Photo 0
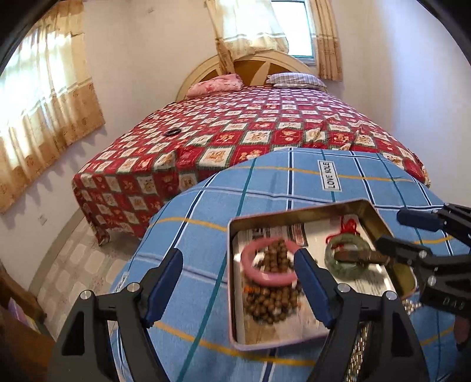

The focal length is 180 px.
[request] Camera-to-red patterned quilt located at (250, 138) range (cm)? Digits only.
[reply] 50.9
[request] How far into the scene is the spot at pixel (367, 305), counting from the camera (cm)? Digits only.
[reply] 5.6
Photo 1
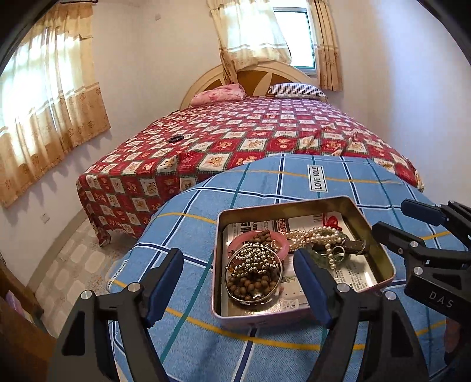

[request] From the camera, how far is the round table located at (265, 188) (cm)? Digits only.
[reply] 34.1
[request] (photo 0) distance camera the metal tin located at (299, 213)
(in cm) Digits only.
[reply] 21.9
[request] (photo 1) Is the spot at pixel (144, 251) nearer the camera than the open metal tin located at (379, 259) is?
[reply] No.
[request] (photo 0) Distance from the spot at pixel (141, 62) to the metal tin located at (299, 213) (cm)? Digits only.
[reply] 295.0
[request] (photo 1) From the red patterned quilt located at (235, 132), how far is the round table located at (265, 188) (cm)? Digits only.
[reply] 41.7
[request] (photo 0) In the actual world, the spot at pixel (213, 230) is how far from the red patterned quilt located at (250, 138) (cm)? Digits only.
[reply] 34.9
